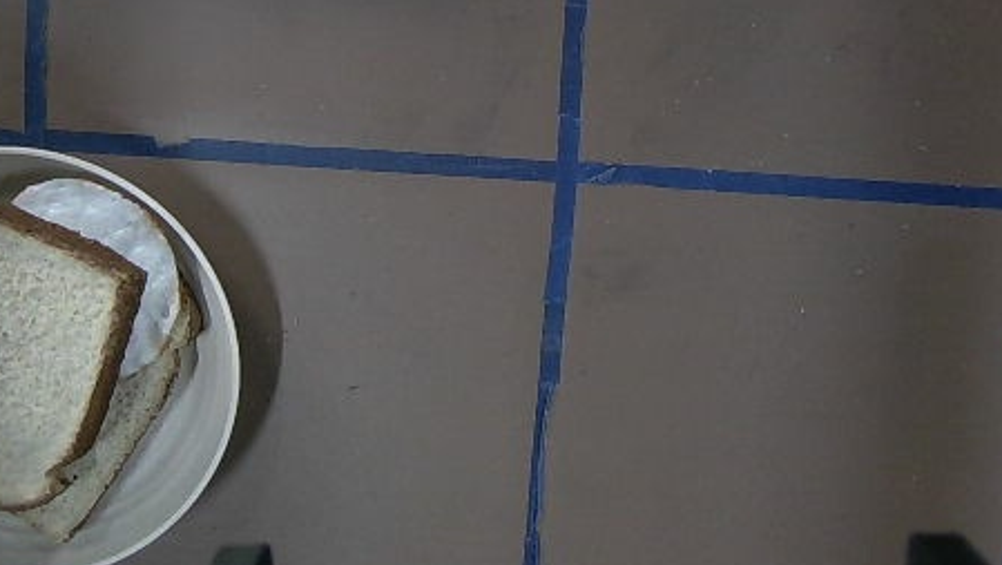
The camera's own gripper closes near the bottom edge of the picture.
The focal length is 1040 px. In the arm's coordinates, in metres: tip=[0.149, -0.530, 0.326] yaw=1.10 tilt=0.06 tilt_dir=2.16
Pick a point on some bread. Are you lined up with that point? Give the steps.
Bread: at (3, 331)
Going straight down, the gripper lands at: (513, 272)
Gap right in the image ≈ -0.219 m
Gap up in the image ≈ -0.014 m
Image right, in the arm's axes = (cos(yaw), sin(yaw)) = (cos(1.10), sin(1.10)) = (0.454, 0.891)
Image up, in the arm's axes = (-sin(yaw), cos(yaw)) = (-0.891, 0.454)
Move = gap right * image right + gap up * image up = -0.219 * (0.454, 0.891) + (-0.014) * (-0.891, 0.454) = (-0.087, -0.201) m
Target = tip + move = (0.149, -0.530) + (-0.087, -0.201) = (0.062, -0.731) m
Length of the move = sqrt((-0.087)^2 + (-0.201)^2) = 0.219 m
Lined up (within 0.02 m)? 0.219 >= 0.02, so no
